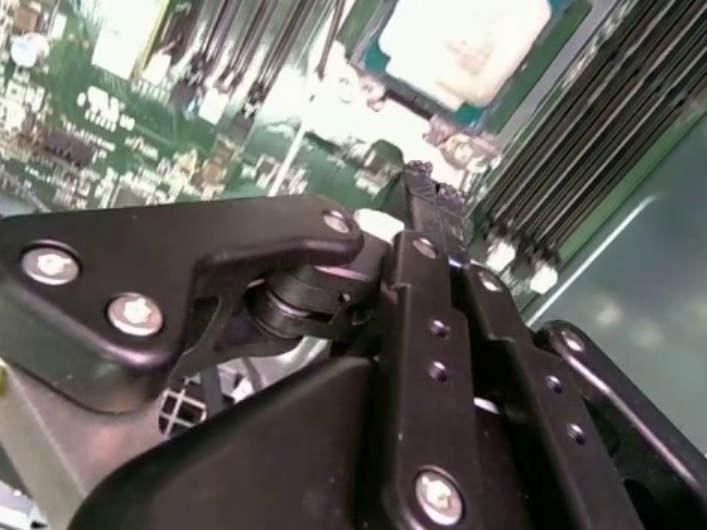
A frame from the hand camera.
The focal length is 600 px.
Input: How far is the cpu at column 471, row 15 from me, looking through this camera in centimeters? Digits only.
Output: 18.1
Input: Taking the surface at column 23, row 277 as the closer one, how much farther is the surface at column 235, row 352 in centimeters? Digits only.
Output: 4.0
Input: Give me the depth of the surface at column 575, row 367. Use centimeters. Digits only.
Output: 10.9
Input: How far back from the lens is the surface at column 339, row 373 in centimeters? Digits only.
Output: 8.4
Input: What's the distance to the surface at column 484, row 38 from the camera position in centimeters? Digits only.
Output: 18.4
